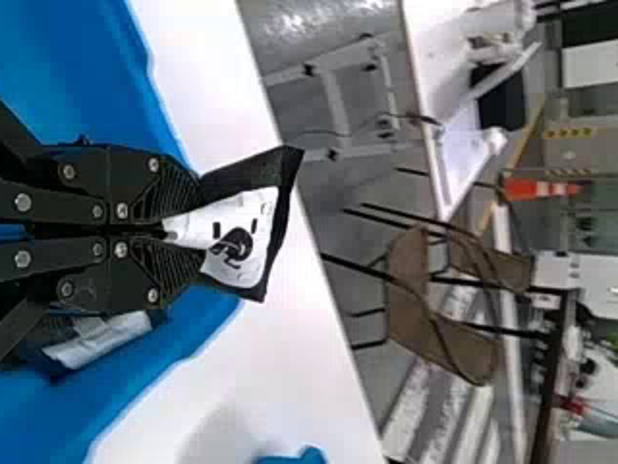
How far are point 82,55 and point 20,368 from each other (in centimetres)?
22.7

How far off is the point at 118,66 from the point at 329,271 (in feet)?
5.72

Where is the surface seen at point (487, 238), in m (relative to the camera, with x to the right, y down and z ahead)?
(1.982, 0.075, 4.498)

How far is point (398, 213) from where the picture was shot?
2140mm

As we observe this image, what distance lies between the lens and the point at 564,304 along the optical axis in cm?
193.1

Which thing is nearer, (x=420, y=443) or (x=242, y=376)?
(x=242, y=376)

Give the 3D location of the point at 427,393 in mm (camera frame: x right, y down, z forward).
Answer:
(897, 1215, 3084)

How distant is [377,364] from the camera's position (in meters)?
2.40

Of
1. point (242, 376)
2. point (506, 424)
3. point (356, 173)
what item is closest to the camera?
point (242, 376)

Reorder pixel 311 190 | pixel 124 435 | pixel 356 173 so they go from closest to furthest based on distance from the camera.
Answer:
pixel 124 435 → pixel 311 190 → pixel 356 173

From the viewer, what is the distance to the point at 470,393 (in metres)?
4.03

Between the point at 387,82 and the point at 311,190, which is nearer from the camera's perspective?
the point at 311,190

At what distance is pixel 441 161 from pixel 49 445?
104.1 centimetres

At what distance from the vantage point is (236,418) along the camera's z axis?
0.47 m

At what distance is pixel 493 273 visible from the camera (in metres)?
1.90

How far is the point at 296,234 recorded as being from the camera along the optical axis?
55.3cm

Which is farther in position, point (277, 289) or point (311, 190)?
point (311, 190)

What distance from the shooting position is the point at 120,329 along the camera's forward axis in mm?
332

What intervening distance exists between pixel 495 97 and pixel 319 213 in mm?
913

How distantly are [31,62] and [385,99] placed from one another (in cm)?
214.8

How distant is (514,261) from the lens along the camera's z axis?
2200mm

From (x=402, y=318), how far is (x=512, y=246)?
4472 mm

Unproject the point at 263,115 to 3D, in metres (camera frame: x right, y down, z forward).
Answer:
(-0.052, -0.137, 0.495)
